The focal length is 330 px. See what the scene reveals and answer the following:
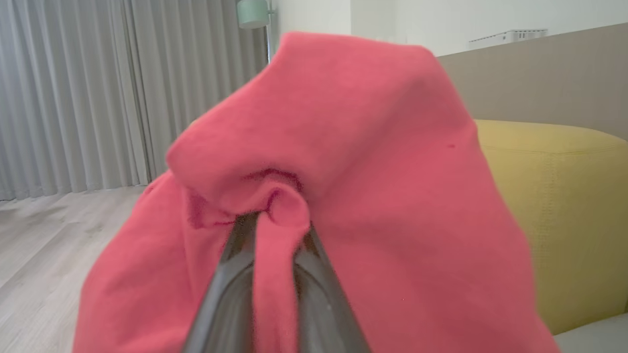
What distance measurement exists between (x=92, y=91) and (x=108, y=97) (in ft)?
0.54

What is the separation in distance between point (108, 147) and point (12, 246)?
1.52 meters

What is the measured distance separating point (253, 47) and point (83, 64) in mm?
1715

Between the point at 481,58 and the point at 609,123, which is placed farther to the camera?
the point at 481,58

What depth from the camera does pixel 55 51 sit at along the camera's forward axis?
2819 millimetres

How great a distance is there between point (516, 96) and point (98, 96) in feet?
11.21

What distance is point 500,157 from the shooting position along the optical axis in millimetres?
713

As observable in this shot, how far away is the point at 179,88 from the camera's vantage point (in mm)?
3297

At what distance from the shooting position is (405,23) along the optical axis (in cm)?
184.2

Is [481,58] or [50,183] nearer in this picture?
[481,58]

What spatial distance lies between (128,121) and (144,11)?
1111 mm

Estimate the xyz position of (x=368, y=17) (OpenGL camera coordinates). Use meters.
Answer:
(0.294, 0.863, -1.834)

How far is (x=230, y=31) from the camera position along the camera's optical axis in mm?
3392

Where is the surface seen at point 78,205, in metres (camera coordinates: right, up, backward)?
(-2.077, -0.254, -2.637)

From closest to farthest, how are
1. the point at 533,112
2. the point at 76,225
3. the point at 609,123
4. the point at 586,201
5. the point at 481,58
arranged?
the point at 586,201, the point at 609,123, the point at 533,112, the point at 481,58, the point at 76,225

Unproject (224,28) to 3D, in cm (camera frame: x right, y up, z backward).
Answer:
(-93.4, 156.0, -336.8)

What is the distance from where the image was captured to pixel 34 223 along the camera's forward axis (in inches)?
86.48

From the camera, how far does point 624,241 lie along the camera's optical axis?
690 millimetres

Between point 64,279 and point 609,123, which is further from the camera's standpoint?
point 64,279

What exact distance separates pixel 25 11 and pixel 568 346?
4.16 meters

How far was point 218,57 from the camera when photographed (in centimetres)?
339.4

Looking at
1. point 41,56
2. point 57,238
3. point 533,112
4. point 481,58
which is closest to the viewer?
point 533,112

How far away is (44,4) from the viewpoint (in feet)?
8.93
